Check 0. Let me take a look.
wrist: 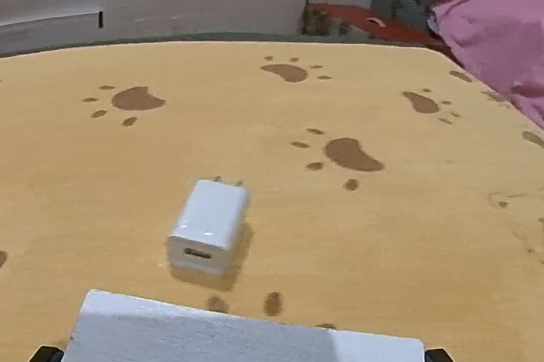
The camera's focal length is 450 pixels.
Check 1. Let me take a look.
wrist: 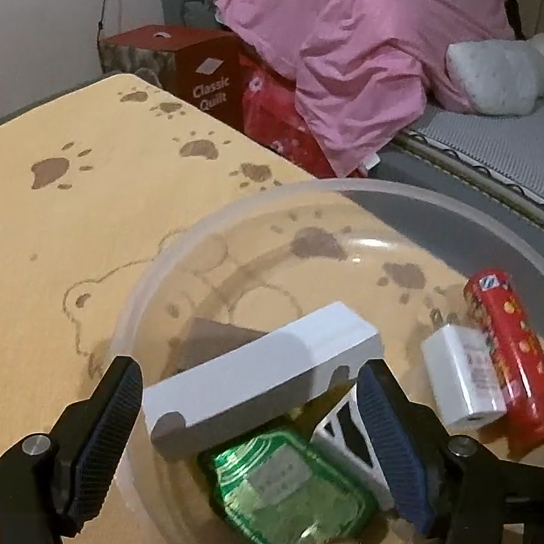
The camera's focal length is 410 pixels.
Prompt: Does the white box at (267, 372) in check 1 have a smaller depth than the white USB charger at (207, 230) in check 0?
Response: Yes.

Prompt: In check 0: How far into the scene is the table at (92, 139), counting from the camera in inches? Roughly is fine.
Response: Around 11 inches.

